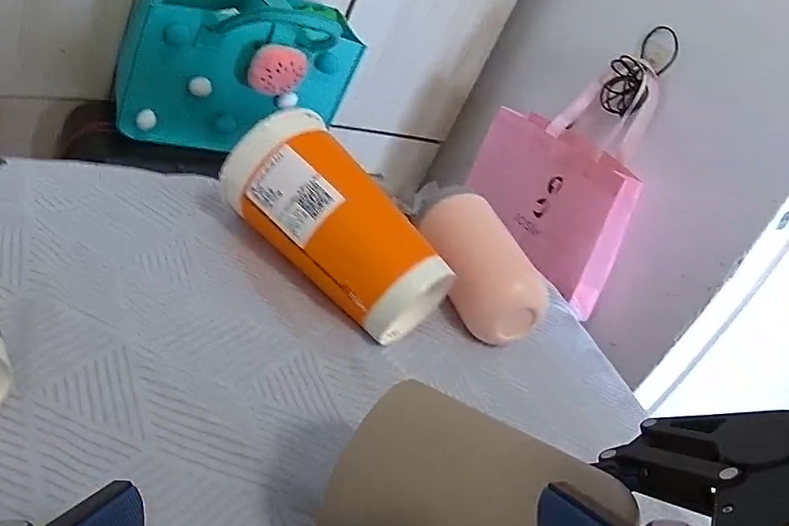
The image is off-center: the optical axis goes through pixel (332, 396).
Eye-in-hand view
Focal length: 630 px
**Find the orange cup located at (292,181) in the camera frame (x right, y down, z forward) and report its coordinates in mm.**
(-23, -89, 342)

